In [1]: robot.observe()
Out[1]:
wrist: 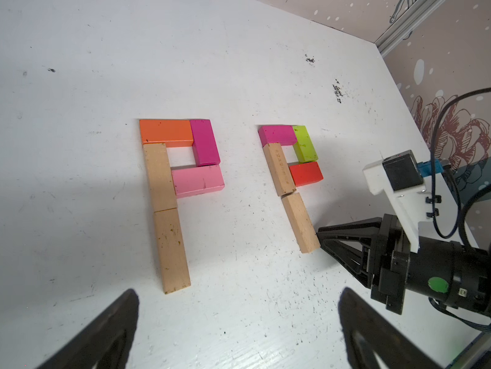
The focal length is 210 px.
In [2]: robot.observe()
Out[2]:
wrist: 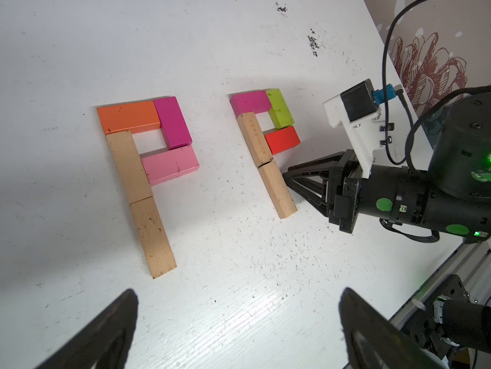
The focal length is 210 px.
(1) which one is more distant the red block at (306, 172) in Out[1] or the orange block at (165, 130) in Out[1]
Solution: The red block.
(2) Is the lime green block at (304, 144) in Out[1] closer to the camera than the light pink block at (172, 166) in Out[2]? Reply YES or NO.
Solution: NO.
